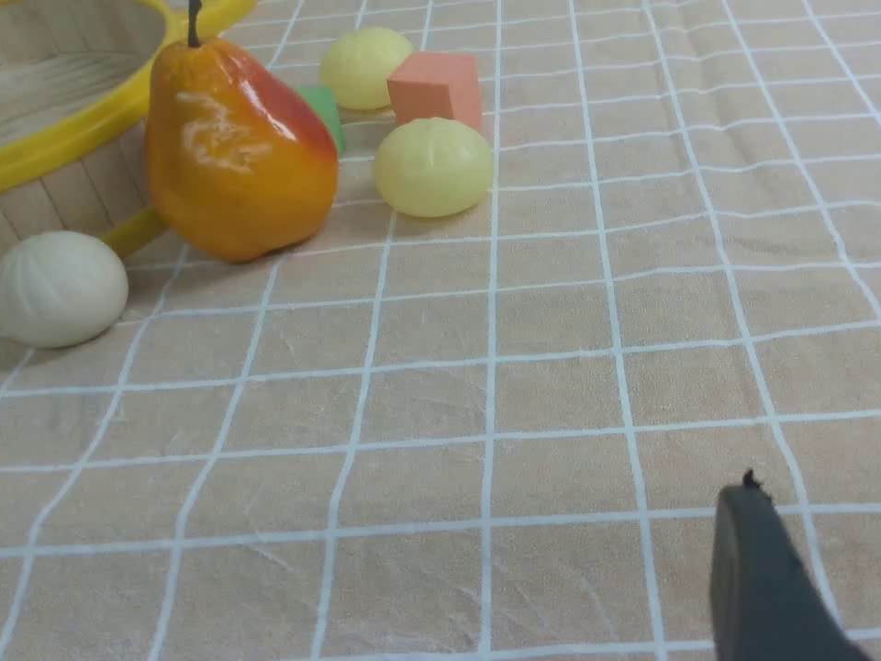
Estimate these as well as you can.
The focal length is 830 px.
width of the yellow bun at <433, 159> in cm? Answer in a sentence.
Width-wise, the yellow bun at <433, 159> comes in at 5.5 centimetres.

What's the range from the camera to the yellow bun at <433, 159> in cm? Answer in a sentence.
In camera coordinates, the yellow bun at <433, 159> has a depth of 37.6 centimetres.

